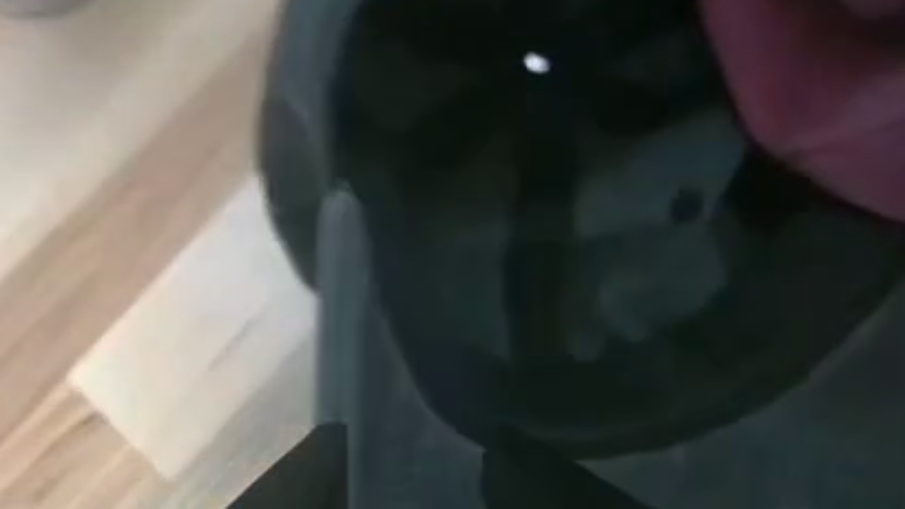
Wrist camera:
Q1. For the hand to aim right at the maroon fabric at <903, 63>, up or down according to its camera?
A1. In the picture, up.

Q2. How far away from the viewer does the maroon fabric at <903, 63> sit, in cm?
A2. The camera is 14.3 cm from the maroon fabric at <903, 63>.

